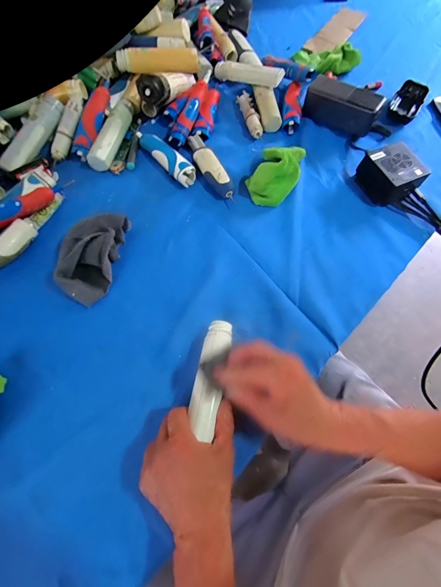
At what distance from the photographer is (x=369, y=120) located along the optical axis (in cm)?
47.5

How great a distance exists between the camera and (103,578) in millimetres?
273

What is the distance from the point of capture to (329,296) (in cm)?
39.3

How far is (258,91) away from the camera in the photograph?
1.700 ft

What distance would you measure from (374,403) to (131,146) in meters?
0.577

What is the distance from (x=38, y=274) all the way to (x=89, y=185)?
0.167 m

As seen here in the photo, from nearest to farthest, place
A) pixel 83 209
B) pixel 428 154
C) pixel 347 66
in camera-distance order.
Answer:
1. pixel 83 209
2. pixel 428 154
3. pixel 347 66

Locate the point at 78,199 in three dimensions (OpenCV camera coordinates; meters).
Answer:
(-0.224, -0.149, 0.441)

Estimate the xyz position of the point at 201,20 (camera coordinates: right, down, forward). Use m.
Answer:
(-0.038, -0.538, 0.550)

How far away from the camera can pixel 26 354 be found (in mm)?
350

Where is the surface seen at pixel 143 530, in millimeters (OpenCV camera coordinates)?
(-80, 246, 289)

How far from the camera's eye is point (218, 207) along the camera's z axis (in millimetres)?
443

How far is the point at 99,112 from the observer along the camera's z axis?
1.532 feet

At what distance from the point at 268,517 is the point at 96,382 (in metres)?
0.302

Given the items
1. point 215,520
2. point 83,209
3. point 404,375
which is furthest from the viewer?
point 404,375

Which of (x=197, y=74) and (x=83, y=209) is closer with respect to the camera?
(x=83, y=209)

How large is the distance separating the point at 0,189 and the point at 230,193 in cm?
34.4

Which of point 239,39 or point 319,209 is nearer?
point 319,209

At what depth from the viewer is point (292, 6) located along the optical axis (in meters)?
0.674

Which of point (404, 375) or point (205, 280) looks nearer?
point (205, 280)

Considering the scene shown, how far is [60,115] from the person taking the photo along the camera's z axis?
44.8 centimetres

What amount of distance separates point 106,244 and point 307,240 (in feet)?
0.957

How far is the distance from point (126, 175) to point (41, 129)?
0.143m
